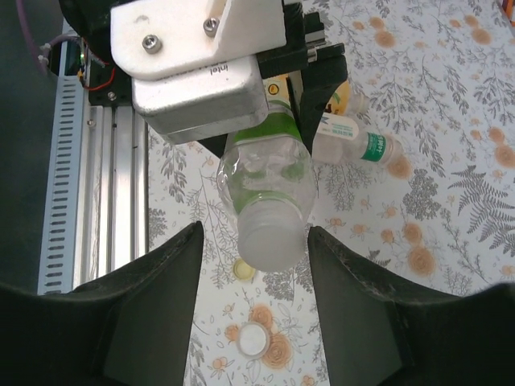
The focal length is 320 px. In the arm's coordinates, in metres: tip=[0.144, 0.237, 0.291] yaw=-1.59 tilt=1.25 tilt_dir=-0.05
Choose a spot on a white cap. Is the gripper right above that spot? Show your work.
White cap: at (270, 224)
Going straight down, the gripper lands at: (255, 232)
Offset right in the image ≈ 0.006 m
Offset up in the image ≈ 0.001 m
Image right, in the arm's axes = (cos(yaw), sin(yaw)) = (cos(-1.59), sin(-1.59)) = (-0.019, -1.000)
Image up, in the arm's axes = (-sin(yaw), cos(yaw)) = (1.000, -0.019)
Move = offset right × image right + offset up × image up = 0.006 × (-0.019, -1.000) + 0.001 × (1.000, -0.019) = (0.001, -0.006) m
Goal = tip + move = (0.144, 0.237) + (0.001, -0.006) = (0.145, 0.231) m
Distance to move = √(0.001² + (-0.006)²) = 0.006 m
Lined up (within 0.02 m)? 0.006 < 0.02, so yes
